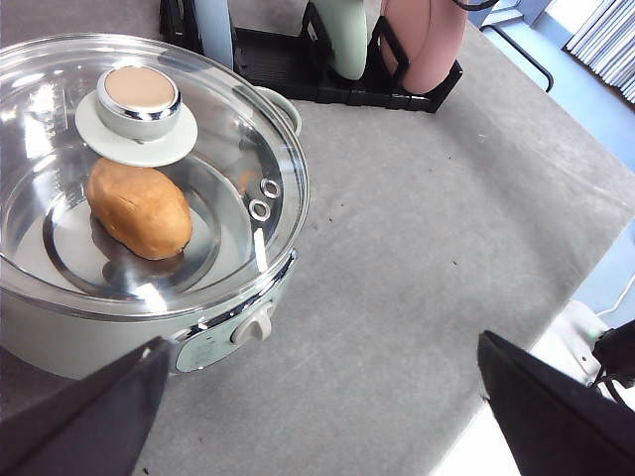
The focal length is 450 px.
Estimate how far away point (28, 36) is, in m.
0.518
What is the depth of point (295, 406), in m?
0.396
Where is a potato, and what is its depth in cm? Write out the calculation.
Position in the image: (137, 203)
Edge pixels: (116, 238), (162, 174)
Size in the image = sqrt((162 - 116)^2 + (238 - 174)^2) = 79 px
True size ≈ 6.2 cm
Distance from the camera = focal length * true size / size in the image = 450 * 6.2 / 79 = 35.3 cm
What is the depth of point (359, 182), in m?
0.580
